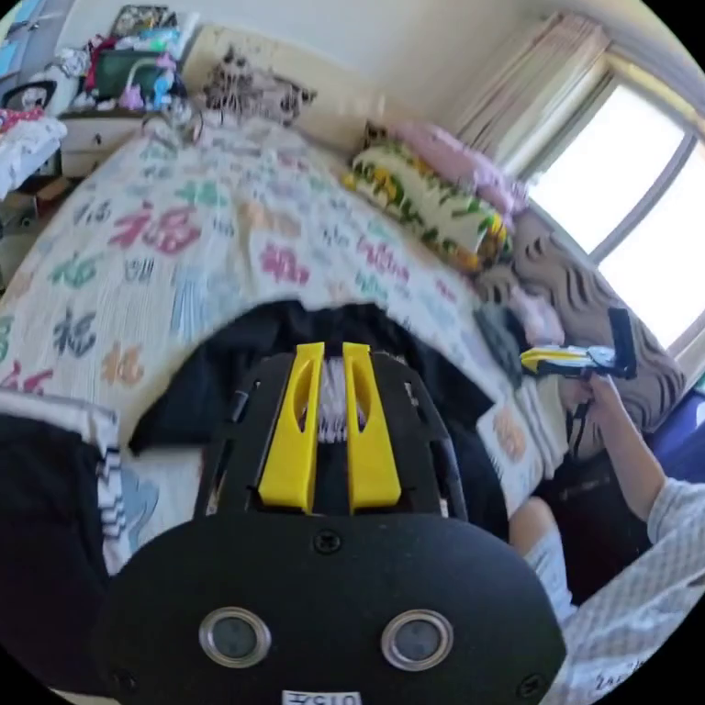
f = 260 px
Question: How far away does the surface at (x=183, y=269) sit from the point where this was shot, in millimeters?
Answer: approx. 414 mm

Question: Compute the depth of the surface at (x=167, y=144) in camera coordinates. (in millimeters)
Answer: approx. 647 mm

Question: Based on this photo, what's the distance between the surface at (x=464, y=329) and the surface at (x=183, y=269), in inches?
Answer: approx. 34.9 in

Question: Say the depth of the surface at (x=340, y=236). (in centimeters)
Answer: approx. 79.3 cm

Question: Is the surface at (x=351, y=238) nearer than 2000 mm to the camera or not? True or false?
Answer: true

